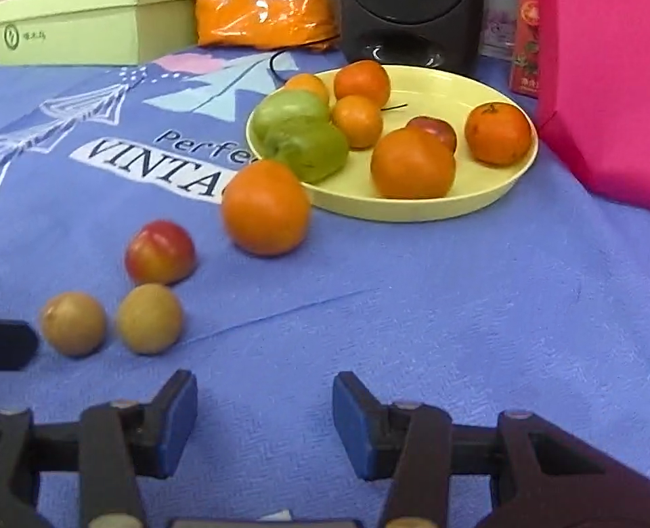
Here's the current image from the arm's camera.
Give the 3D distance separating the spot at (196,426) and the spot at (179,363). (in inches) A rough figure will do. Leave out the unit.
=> 1
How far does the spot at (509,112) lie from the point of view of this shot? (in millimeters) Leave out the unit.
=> 279
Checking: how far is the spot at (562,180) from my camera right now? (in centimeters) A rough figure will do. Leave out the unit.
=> 27
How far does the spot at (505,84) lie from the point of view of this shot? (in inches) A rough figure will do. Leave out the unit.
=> 16
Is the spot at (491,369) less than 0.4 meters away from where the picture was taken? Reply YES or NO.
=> YES
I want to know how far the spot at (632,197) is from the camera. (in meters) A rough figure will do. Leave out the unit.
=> 0.26
